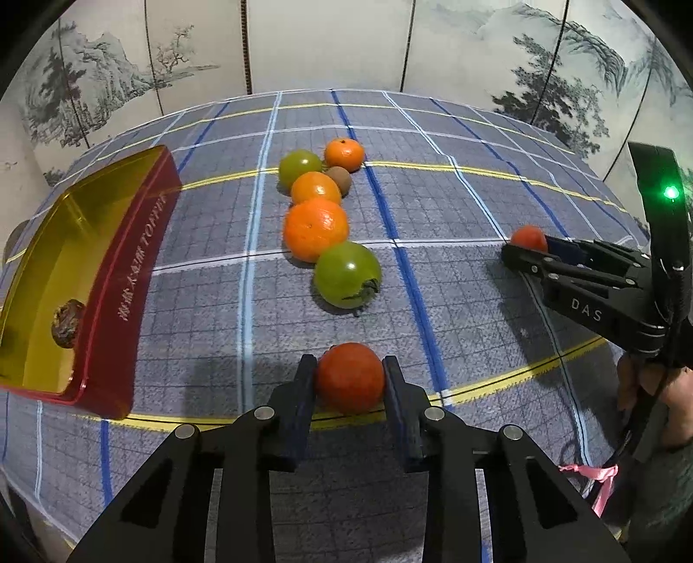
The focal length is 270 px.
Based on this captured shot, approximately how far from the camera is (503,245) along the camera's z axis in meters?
0.18

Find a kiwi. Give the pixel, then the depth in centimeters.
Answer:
[339, 179], 19.5 centimeters

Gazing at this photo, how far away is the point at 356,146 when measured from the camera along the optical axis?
0.716 ft

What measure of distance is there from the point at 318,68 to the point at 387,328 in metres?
0.85

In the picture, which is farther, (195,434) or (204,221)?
(204,221)

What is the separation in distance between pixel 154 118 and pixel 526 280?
1338 mm

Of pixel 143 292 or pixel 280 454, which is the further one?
pixel 143 292

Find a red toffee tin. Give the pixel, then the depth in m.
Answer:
[130,277], 0.131 m

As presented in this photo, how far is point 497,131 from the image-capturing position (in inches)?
14.80

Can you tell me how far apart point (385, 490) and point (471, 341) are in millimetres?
99

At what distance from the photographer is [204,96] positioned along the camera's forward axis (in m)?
0.66

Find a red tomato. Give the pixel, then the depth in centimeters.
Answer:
(350,377), 9.8 centimeters

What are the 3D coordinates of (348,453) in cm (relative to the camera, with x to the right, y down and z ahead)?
(0.1, 7.7, 11.1)

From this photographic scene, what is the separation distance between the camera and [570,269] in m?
0.12

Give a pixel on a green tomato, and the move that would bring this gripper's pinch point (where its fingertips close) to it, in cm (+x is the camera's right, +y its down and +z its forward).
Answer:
(348, 275), offset (0.1, -4.3, 0.1)

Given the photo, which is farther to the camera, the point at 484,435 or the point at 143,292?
the point at 143,292

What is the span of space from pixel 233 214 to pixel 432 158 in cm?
22.2

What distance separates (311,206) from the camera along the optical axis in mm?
151

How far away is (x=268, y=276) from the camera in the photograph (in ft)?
0.54

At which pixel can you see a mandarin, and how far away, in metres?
(344, 154), 0.215 metres

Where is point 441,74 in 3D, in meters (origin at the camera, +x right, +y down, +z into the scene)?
(0.310, -0.715, 0.609)

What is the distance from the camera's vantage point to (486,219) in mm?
212
